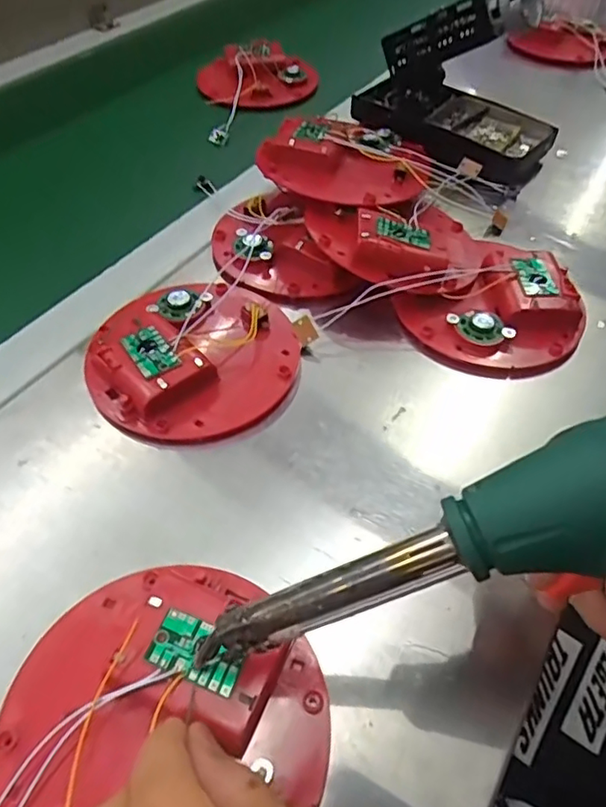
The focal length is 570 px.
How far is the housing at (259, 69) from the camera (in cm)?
57.9
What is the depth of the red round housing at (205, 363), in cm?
33.0
